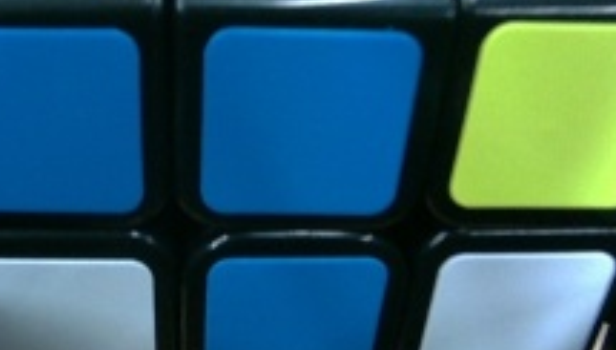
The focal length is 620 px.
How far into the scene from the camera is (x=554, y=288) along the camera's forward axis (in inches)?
2.81

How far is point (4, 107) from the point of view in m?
0.053

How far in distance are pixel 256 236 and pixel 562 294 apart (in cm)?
3.3

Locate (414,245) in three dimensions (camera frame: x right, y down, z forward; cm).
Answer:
(1.0, 0.7, 6.8)

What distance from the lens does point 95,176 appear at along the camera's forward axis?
0.059 metres

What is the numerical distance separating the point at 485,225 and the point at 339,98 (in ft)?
0.071

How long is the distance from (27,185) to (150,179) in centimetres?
1.2

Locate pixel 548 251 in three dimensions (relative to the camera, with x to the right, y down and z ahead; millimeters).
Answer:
(24, 7, 69)

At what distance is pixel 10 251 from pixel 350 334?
0.038m

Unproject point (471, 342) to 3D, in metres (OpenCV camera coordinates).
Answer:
(0.017, 0.018, 0.075)

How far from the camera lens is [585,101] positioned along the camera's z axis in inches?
2.31

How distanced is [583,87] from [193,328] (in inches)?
1.77

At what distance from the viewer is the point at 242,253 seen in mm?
65

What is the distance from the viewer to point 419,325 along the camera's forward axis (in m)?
0.072

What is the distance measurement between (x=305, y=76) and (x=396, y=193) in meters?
0.016

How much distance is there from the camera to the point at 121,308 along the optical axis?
0.067m

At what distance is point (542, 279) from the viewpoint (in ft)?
0.232

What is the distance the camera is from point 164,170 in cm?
6.0
